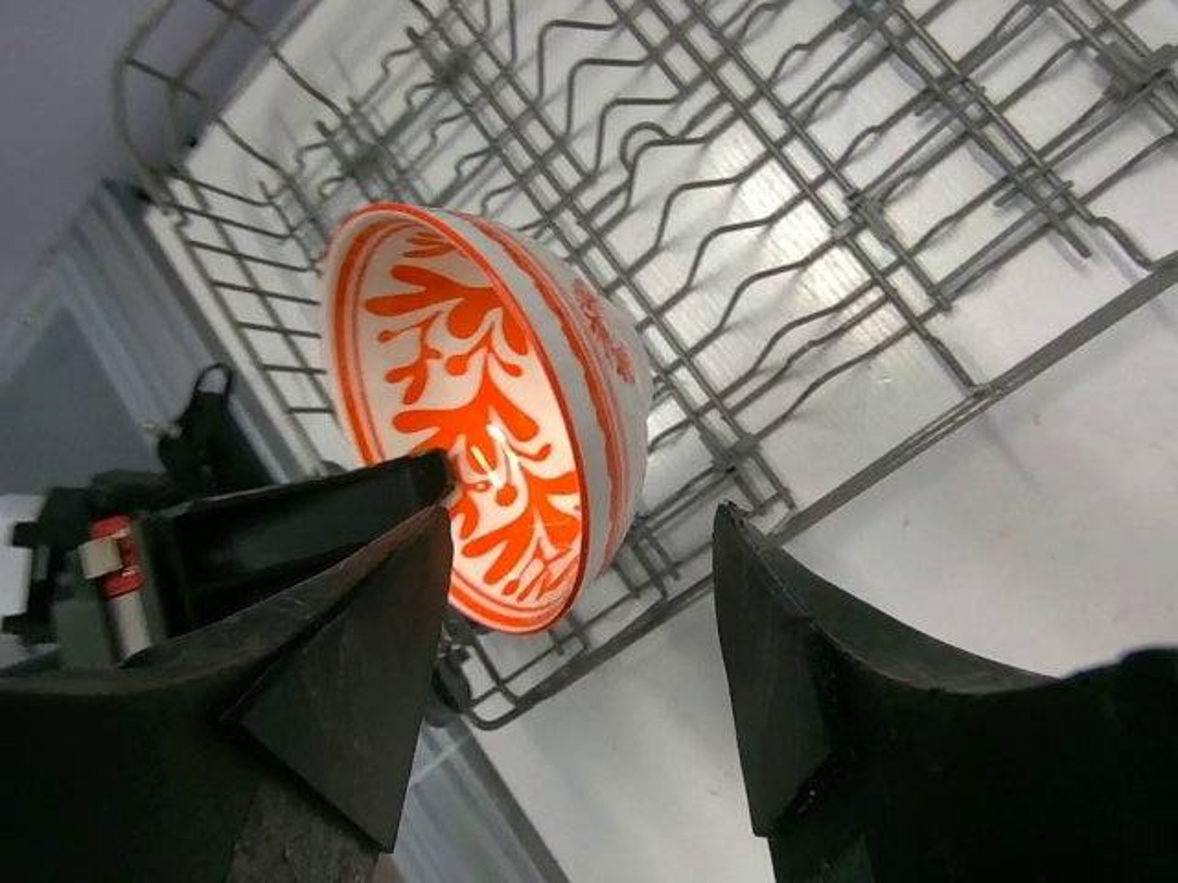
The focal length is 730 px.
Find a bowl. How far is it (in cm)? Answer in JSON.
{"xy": [468, 344], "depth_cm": 22.4}
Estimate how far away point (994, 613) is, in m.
0.339
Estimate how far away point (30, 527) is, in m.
0.351
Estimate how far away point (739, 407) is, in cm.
37.9
